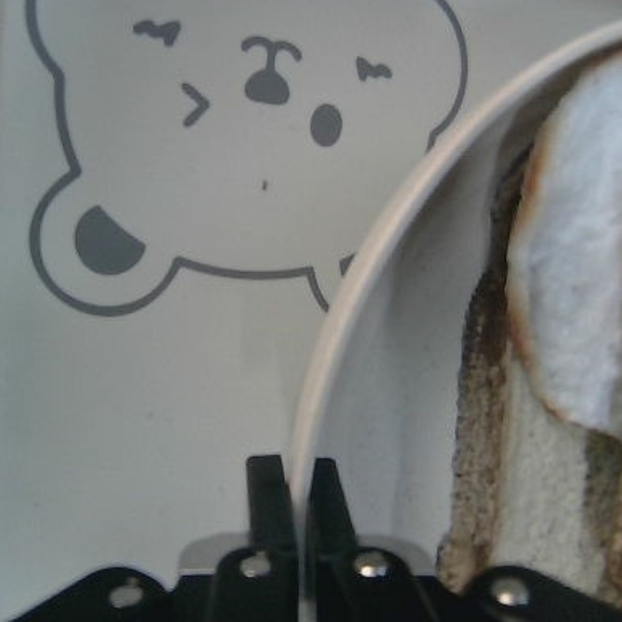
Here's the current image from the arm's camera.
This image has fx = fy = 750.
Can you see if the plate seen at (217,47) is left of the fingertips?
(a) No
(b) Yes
b
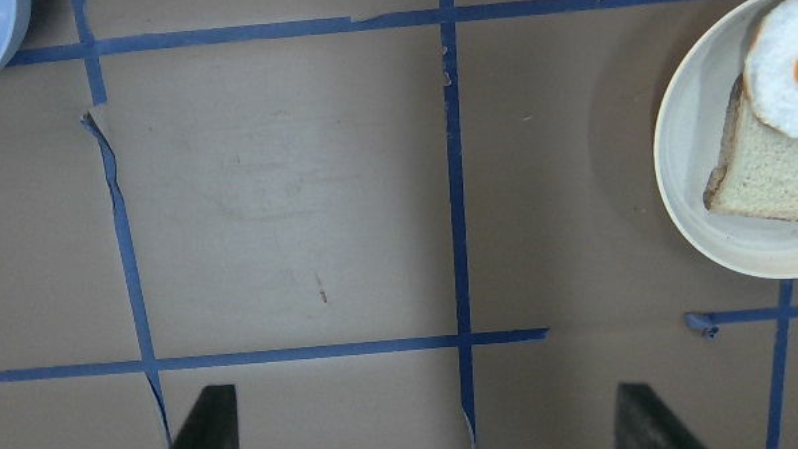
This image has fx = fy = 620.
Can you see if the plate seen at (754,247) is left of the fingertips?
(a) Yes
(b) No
b
